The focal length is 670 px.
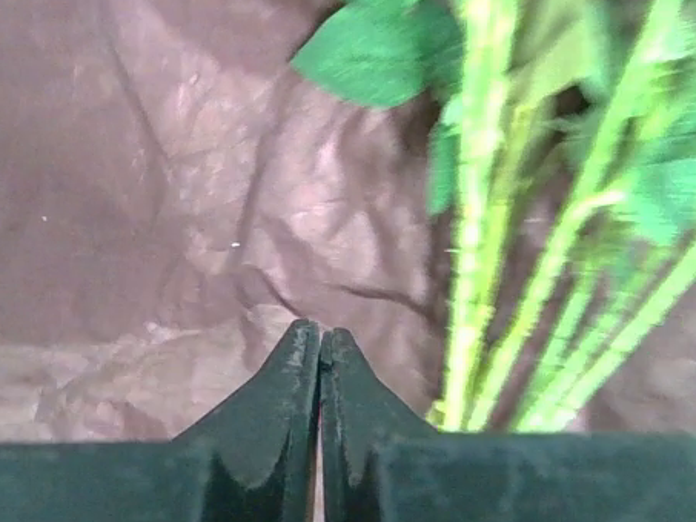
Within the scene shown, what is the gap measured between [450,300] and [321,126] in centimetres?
8.0

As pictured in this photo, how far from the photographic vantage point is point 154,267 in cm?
20.3

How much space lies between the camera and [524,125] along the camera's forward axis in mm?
207

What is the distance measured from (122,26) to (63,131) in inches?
1.31

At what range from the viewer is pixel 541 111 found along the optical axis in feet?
0.689

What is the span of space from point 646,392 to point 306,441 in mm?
254

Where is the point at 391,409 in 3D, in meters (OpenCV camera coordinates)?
(0.006, 0.021, 0.093)

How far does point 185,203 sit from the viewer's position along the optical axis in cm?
20.1

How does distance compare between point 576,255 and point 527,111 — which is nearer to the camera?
point 527,111

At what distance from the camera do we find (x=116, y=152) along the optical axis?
19.0cm

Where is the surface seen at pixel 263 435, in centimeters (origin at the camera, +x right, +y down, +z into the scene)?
(-1.1, 2.2, 8.3)

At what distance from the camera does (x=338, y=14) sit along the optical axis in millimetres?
197

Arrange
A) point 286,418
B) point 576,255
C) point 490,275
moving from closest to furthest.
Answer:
point 286,418
point 490,275
point 576,255

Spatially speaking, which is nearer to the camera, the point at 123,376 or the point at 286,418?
the point at 286,418

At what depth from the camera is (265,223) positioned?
212 millimetres

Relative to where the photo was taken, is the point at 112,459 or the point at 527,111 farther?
the point at 527,111

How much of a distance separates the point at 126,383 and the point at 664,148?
0.187 metres

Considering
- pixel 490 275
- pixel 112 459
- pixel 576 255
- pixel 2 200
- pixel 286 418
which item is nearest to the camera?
pixel 112 459

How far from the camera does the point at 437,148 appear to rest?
0.694 feet

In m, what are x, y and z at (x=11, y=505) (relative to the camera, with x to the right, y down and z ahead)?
(-0.017, 0.012, 0.032)

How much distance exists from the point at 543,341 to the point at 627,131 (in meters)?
0.087

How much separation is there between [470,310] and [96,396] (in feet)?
0.416

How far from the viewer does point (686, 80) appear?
0.694ft
